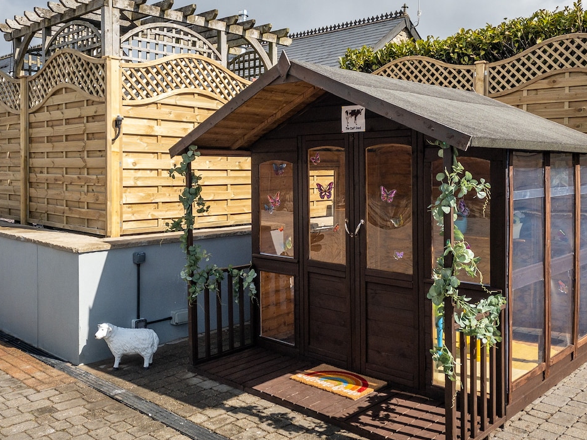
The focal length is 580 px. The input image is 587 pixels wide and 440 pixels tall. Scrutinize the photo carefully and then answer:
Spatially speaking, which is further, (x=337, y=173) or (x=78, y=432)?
(x=337, y=173)

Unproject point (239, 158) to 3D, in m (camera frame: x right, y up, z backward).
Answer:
(-0.69, 0.78, -7.39)

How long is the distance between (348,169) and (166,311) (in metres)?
2.69

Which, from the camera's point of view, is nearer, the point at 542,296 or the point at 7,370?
the point at 542,296

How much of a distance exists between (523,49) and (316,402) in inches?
217

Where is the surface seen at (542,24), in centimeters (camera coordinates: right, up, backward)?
(328, 259, -757)

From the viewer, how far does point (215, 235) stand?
22.2ft

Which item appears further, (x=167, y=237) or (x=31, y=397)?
(x=167, y=237)

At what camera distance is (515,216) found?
4.20 meters

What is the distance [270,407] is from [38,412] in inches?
71.5

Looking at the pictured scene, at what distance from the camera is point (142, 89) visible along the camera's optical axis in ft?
21.1

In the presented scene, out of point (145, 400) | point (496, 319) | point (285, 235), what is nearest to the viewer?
point (496, 319)

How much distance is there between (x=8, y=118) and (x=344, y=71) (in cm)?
535

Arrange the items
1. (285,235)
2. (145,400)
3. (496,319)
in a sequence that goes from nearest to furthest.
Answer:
1. (496,319)
2. (145,400)
3. (285,235)

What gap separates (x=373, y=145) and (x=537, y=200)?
1356mm

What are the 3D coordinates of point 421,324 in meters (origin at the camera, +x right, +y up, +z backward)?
(1.01, -0.83, -4.54)

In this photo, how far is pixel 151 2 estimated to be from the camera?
780 centimetres

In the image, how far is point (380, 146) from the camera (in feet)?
15.7

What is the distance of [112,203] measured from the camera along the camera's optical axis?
610 centimetres

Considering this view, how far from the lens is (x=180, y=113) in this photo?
22.2 ft

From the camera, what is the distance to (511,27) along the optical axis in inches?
308

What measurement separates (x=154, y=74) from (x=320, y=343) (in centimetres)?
353

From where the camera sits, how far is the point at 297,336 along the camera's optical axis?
5.55 m
